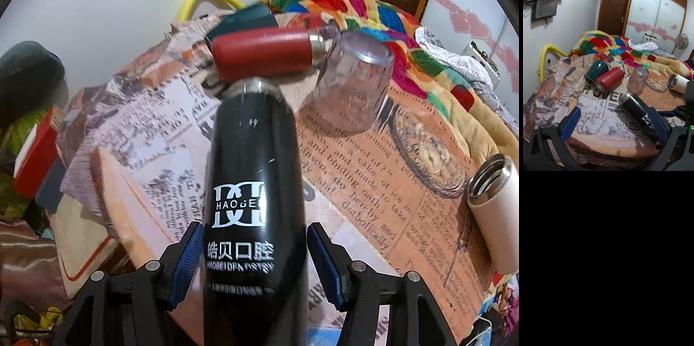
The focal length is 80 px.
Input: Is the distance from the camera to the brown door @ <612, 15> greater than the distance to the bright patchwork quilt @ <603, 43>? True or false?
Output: True
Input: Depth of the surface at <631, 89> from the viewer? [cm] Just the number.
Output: 30.3
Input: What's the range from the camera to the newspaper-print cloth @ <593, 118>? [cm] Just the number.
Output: 22.7
